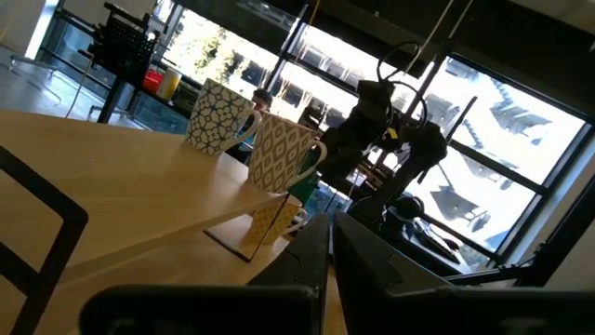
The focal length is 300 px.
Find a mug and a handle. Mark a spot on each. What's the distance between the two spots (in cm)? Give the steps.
Mug: at (221, 112), depth ~ 46.6 cm
Handle: at (323, 149), depth ~ 45.4 cm
Offset in the image plane ~ 16.7 cm
Depth offset = 46.6 - 45.4 = 1.2 cm
Total distance = sqrt(offset in the image plane**2 + depth offset**2) = sqrt(16.7**2 + 1.2**2) = 16.7 cm
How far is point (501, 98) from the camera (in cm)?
285.4
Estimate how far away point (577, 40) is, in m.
2.588
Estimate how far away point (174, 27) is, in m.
3.412
